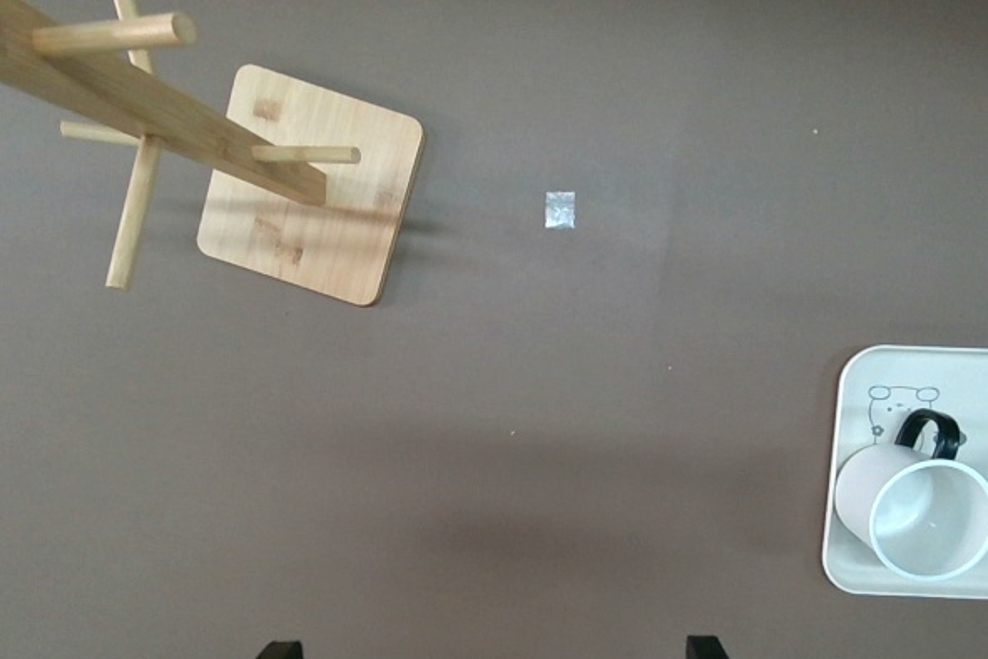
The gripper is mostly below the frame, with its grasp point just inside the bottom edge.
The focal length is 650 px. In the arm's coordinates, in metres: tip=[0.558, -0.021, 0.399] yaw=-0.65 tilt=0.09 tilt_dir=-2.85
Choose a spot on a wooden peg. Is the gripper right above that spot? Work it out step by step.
Wooden peg: at (161, 29)
Going straight down, the gripper lands at: (553, 405)
Error right in the image ≈ -0.116 m
Error up in the image ≈ 0.181 m
Image right, in the arm's axes = (cos(yaw), sin(yaw)) = (cos(-0.65), sin(-0.65)) = (0.796, -0.605)
Image up, in the arm's axes = (-sin(yaw), cos(yaw)) = (0.605, 0.796)
Move = error right * image right + error up * image up = -0.116 * (0.796, -0.605) + 0.181 * (0.605, 0.796) = (0.017, 0.214) m
Target = tip + move = (0.558, -0.021) + (0.017, 0.214) = (0.575, 0.193) m
Distance to move = sqrt(0.017^2 + 0.214^2) = 0.215 m
Lined up (within 0.02 m)? 0.215 >= 0.02, so no
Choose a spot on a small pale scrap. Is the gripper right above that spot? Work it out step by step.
Small pale scrap: at (559, 201)
Going straight down, the gripper lands at: (553, 405)
Error right in the image ≈ 0.008 m
Error up in the image ≈ 0.171 m
Image right, in the arm's axes = (cos(yaw), sin(yaw)) = (cos(-0.65), sin(-0.65)) = (0.796, -0.605)
Image up, in the arm's axes = (-sin(yaw), cos(yaw)) = (0.605, 0.796)
Move = error right * image right + error up * image up = 0.008 * (0.796, -0.605) + 0.171 * (0.605, 0.796) = (0.110, 0.131) m
Target = tip + move = (0.558, -0.021) + (0.110, 0.131) = (0.668, 0.110) m
Distance to move = sqrt(0.110^2 + 0.131^2) = 0.171 m
Lined up (within 0.02 m)? 0.171 >= 0.02, so no
